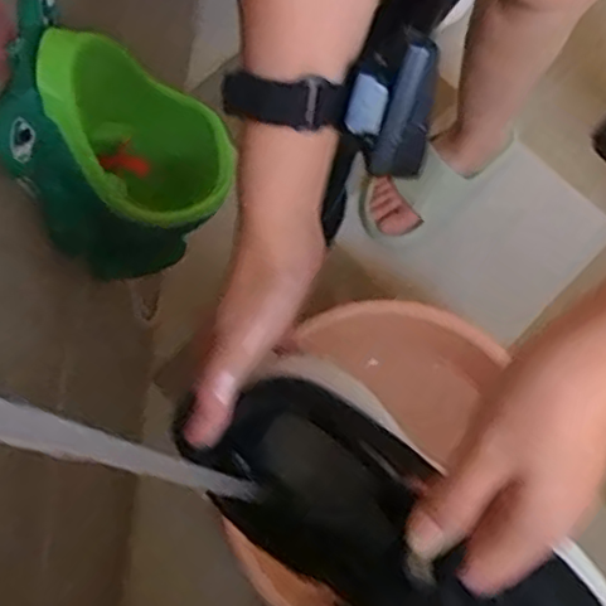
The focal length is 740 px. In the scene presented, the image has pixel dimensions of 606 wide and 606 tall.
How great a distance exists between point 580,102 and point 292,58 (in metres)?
0.786

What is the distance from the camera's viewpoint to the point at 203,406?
0.384m

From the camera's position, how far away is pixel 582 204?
97.4 centimetres

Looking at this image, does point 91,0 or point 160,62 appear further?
point 160,62

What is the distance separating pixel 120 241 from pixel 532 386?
53.2 cm

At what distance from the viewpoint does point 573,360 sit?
0.276 metres

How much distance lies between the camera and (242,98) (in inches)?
13.52

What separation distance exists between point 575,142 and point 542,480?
801 mm

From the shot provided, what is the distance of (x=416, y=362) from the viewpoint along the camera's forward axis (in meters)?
0.912

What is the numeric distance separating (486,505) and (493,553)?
0.018 metres

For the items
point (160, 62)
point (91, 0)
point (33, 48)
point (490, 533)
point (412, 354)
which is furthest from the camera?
point (160, 62)

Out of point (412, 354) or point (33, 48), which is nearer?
point (33, 48)

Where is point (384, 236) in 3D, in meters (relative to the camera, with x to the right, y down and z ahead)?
(0.111, -0.091, 0.990)

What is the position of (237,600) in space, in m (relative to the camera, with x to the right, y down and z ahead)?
(-0.073, 0.336, 0.909)

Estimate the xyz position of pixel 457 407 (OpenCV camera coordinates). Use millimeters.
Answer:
(187, 122, 905)

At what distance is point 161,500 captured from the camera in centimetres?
93.9

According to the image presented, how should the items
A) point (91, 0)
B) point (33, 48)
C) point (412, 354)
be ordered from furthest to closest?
point (412, 354), point (91, 0), point (33, 48)

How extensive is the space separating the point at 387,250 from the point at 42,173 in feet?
1.629

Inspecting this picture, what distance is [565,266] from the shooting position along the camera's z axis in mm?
974

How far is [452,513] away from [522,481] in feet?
0.116

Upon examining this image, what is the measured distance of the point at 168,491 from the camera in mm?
938

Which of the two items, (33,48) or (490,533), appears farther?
(33,48)

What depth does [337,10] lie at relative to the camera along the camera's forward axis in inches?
12.82
